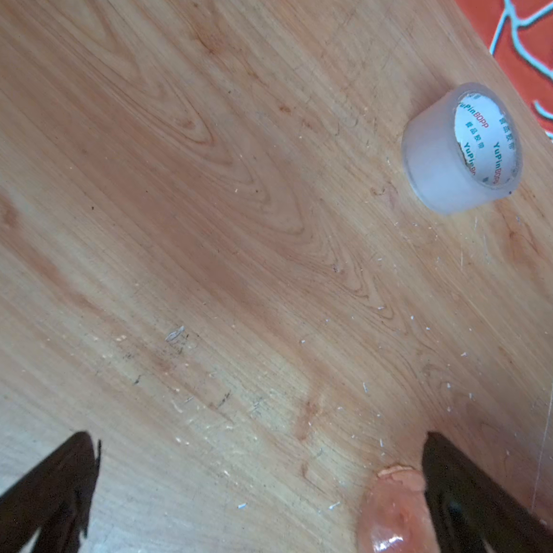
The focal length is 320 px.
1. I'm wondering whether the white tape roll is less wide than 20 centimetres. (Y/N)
Y
